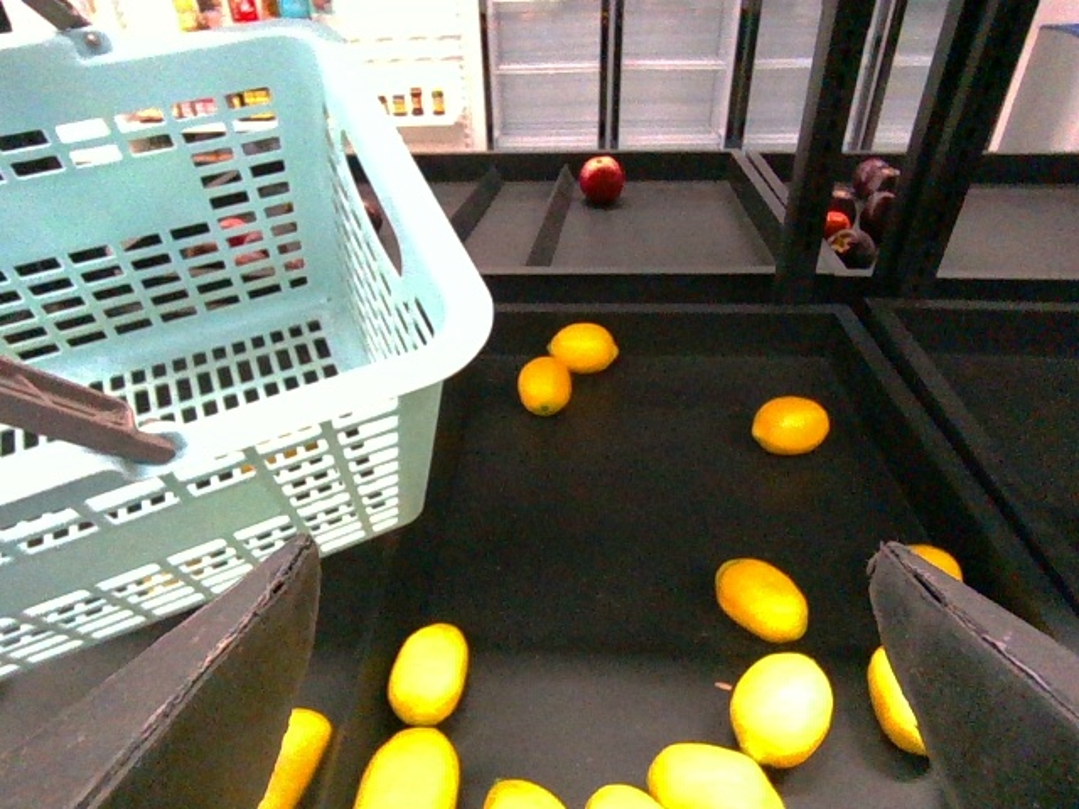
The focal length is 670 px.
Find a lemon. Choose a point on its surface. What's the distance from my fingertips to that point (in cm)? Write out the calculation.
Where the fingertips would meet: at (593, 563), depth ≈ 10.0 cm
Lemon: at (784, 710), depth ≈ 46.6 cm
Ahead = object depth - fingertip depth = 46.6 - 10.0 = 36.6 cm
Right of the fingertips ≈ 16.3 cm
Down from the fingertips ≈ 18.6 cm
Total distance = √(ahead² + right² + down²) = √(36.6² + 16.3² + 18.6²) = 44.2 cm
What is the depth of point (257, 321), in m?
0.472
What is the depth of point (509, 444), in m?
0.727
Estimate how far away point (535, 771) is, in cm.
49.3
